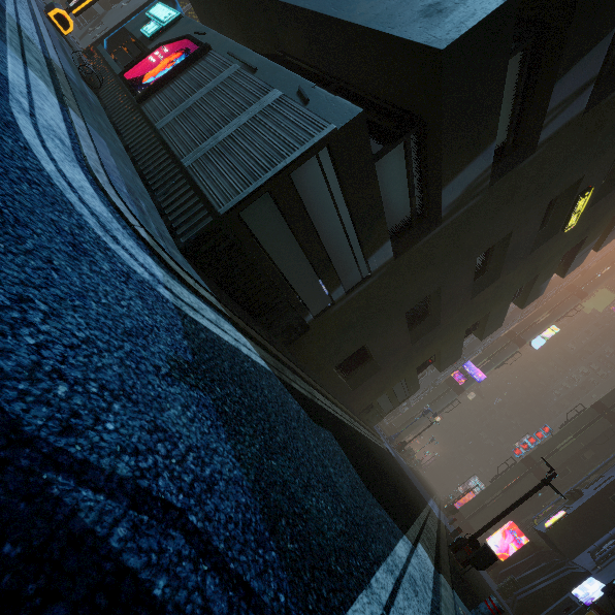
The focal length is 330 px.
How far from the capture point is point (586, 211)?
44.1 feet

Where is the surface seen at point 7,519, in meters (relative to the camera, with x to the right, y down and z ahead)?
(-0.81, 0.58, 0.89)

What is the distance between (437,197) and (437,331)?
7.39m

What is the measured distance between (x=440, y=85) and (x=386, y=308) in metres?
5.70

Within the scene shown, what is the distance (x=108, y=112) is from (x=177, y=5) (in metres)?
13.9

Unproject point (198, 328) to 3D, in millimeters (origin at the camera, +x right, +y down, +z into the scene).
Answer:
(-1131, 223, 3438)

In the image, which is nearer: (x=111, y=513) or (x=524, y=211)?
(x=111, y=513)

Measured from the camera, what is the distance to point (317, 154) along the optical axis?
17.1 ft

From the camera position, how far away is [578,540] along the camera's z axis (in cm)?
1753

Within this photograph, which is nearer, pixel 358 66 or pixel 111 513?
pixel 111 513

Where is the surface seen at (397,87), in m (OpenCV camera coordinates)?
(1.75, -4.26, 6.46)

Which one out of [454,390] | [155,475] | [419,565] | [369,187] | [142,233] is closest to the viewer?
[155,475]

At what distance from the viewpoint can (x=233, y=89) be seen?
21.9ft

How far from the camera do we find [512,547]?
76.6 feet

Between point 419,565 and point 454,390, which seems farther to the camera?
point 454,390

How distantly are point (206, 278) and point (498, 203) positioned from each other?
326 inches

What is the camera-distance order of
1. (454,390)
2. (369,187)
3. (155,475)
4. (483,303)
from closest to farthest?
(155,475)
(369,187)
(483,303)
(454,390)

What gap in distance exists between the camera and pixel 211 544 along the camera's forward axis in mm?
1485

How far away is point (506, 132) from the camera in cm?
807

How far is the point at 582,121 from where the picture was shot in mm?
8601

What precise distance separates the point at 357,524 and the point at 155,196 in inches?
231

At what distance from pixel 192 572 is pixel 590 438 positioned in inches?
1707

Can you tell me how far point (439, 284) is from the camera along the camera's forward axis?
35.1 ft
